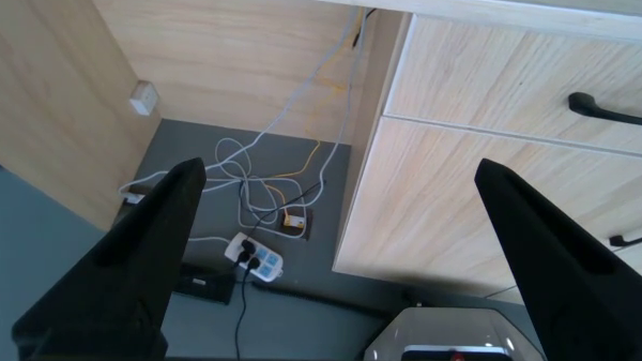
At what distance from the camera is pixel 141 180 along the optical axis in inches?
43.64

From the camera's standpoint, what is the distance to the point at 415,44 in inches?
11.59

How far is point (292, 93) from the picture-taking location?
1.033m

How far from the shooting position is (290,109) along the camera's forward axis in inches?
43.22

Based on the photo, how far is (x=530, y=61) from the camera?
29.3cm

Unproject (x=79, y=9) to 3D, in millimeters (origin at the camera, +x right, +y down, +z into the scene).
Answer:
(-556, -395, 822)

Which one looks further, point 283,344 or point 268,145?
point 268,145

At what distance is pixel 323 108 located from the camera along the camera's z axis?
42.17 inches

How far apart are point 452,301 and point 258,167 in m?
0.705

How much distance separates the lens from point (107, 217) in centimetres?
103.7

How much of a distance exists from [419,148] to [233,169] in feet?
2.721

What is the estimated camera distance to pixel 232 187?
1.125m

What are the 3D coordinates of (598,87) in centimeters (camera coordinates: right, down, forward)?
(23.7, -7.9, 30.7)

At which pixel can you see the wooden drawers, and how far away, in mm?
(436, 198), 527 mm

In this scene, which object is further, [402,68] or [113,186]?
[113,186]

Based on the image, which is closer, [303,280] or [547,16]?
[547,16]

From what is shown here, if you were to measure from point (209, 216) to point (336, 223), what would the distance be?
1.271 feet

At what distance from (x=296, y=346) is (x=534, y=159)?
770 mm

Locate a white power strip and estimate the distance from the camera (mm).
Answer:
(262, 267), 1007 mm
